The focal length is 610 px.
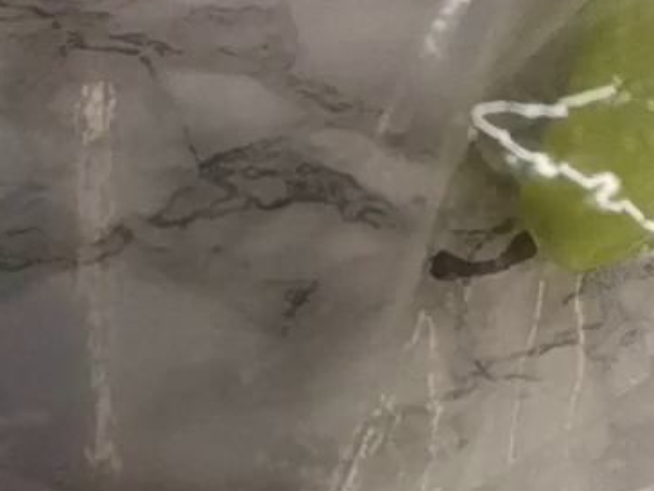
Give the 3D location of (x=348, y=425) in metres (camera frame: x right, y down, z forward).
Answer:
(0.004, 0.031, 0.100)

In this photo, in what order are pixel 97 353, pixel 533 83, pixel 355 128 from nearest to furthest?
pixel 97 353 < pixel 355 128 < pixel 533 83

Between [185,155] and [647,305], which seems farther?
[647,305]

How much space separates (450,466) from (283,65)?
0.080 meters

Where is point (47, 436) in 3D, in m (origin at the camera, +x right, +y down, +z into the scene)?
(-0.040, 0.027, 0.078)

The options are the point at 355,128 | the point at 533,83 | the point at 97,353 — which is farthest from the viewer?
the point at 533,83

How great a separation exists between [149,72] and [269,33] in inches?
0.93

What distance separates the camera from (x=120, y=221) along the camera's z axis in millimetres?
88

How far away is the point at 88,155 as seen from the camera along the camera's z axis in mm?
87

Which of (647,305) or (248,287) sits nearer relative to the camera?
(248,287)

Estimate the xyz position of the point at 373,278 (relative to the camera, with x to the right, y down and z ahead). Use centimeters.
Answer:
(0.8, 0.6, 10.6)

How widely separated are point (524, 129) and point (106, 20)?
0.087m

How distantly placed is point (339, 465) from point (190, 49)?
7.5 cm

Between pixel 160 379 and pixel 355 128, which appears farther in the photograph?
pixel 355 128

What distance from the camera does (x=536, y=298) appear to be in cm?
12.5

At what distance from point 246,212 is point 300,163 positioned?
0.013 meters

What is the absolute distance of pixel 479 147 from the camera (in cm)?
12.3

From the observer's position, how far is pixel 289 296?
3.88 inches

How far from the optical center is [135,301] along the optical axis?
0.087m

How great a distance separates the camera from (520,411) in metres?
0.119

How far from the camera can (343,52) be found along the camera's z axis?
0.111m

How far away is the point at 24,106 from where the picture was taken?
0.083 m
